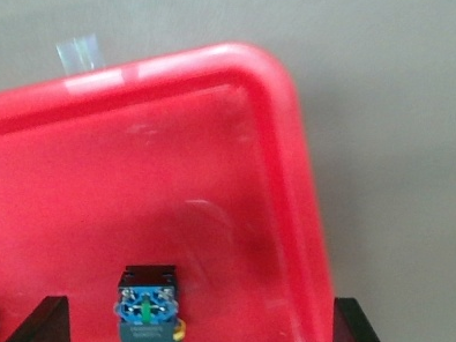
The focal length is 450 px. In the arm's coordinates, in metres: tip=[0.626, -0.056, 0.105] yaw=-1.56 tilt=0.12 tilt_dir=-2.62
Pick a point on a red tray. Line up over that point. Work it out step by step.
Red tray: at (10, 199)
Going straight down, the gripper lands at: (203, 203)
Offset right in the picture ≈ -0.115 m
Offset up in the picture ≈ 0.008 m
Picture right, in the arm's axes = (cos(yaw), sin(yaw)) = (cos(-1.56), sin(-1.56)) = (0.011, -1.000)
Picture up, in the arm's axes = (-sin(yaw), cos(yaw)) = (1.000, 0.011)
Move = offset right × picture right + offset up × picture up = -0.115 × (0.011, -1.000) + 0.008 × (1.000, 0.011) = (0.007, 0.115) m
New position = tip + move = (0.626, -0.056) + (0.007, 0.115) = (0.633, 0.059) m
Length of the move = √(0.007² + 0.115²) = 0.115 m
Lined up to begin with (within 0.02 m)? 0.115 ≥ 0.02, so no
